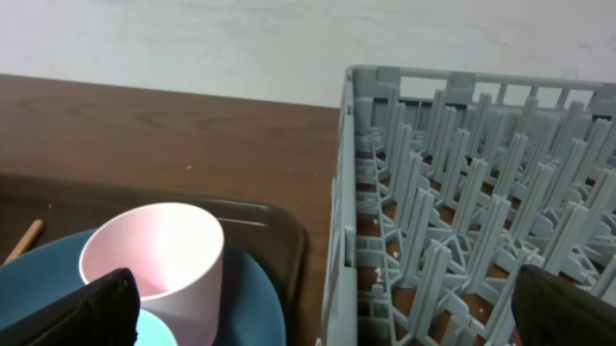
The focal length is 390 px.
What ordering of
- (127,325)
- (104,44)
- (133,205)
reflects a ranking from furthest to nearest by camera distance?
(104,44), (133,205), (127,325)

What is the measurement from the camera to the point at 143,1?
22.52 inches

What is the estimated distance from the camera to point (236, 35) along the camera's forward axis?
1.884ft

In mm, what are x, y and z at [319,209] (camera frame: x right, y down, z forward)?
(12, 37, 394)

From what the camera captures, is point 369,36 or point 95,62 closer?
point 369,36

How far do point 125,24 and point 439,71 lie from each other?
476mm

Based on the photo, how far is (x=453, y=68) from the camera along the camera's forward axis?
21.35 inches

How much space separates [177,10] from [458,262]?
1.690ft

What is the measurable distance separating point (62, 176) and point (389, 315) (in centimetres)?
37.3

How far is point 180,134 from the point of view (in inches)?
20.32

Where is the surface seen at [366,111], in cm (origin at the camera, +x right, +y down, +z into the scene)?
(7.7, -8.1, 49.8)

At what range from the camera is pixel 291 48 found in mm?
569

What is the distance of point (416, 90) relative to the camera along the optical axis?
0.49 m

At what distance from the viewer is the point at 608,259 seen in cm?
32.5

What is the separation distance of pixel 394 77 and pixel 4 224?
0.43 meters

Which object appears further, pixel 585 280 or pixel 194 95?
pixel 194 95

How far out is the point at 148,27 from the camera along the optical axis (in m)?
0.59

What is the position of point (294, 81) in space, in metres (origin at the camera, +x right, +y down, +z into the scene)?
(-0.021, -0.143, 0.596)

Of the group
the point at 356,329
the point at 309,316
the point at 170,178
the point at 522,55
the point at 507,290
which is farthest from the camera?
the point at 522,55

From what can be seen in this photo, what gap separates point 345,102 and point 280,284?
18.7cm

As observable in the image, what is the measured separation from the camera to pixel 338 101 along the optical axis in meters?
0.60

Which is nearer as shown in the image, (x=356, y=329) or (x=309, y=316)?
(x=356, y=329)

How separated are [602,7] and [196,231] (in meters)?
0.56
